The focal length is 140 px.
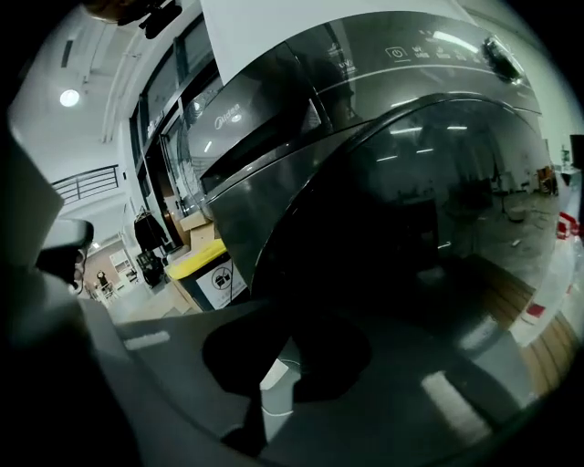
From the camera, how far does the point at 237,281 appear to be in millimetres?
722

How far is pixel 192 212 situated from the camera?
179.4 centimetres

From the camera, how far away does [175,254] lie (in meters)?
1.11

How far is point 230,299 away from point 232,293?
3.7 centimetres

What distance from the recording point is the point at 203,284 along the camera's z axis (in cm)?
56.8

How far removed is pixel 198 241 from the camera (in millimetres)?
1182

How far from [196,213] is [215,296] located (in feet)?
2.49

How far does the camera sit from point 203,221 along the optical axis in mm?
1027

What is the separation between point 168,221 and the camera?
2175 mm

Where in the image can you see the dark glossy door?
(428, 229)

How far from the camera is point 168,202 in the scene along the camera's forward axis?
2104mm

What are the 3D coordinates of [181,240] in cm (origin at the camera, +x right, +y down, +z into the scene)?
(-223.2, 21.9, 234.2)

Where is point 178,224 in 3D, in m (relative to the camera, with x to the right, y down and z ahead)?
(-2.215, -0.091, 2.250)
